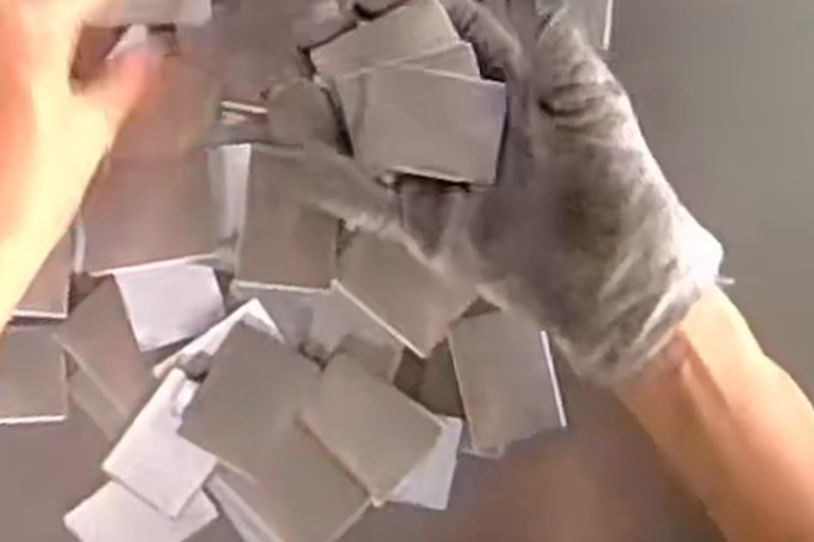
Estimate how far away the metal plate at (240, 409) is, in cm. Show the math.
Edge pixels: (282, 341), (218, 461)
Actual size ~ 4.9 cm
Size in the image = sqrt((282 - 218)**2 + (461 - 341)**2) = 136 px
Focal length ~ 1210 px
Depth = focal length * actual size / size in the image = 1210 * 4.9 / 136 = 43.6 cm
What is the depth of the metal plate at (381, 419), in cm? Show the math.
Edge pixels: (320, 374), (420, 467)
Actual size ~ 5.0 cm
Size in the image = sqrt((420 - 320)**2 + (467 - 374)**2) = 137 px
Depth = focal length * actual size / size in the image = 1210 * 5.0 / 137 = 44.2 cm
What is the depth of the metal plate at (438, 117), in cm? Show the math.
Edge pixels: (359, 115), (502, 136)
Actual size ~ 4.9 cm
Size in the image = sqrt((502 - 359)**2 + (136 - 115)**2) = 145 px
Depth = focal length * actual size / size in the image = 1210 * 4.9 / 145 = 40.9 cm
